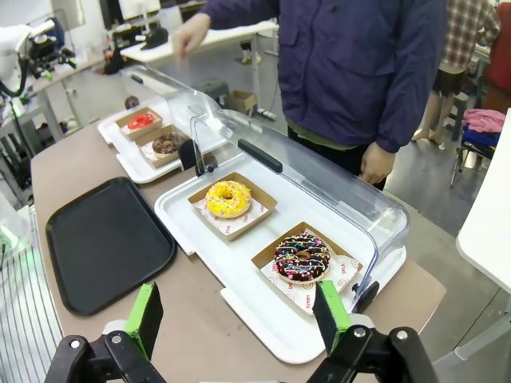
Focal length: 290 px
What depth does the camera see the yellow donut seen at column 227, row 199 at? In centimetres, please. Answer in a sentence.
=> The distance from the camera to the yellow donut seen at column 227, row 199 is 60cm.
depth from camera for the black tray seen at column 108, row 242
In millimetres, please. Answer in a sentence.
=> The black tray seen at column 108, row 242 has a depth from the camera of 561mm.
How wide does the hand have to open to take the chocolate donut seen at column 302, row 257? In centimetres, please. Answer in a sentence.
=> The width of the chocolate donut seen at column 302, row 257 is 9cm.
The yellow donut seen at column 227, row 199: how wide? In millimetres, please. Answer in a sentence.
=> Width-wise, the yellow donut seen at column 227, row 199 comes in at 91mm.
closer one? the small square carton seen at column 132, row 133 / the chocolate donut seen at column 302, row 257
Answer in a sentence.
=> In the depth comparison of the small square carton seen at column 132, row 133 and the chocolate donut seen at column 302, row 257, the closer one is the chocolate donut.
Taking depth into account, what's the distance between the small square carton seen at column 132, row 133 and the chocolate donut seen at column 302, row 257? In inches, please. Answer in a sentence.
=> Taking depth into account, the small square carton seen at column 132, row 133 and the chocolate donut seen at column 302, row 257 are 26in apart.
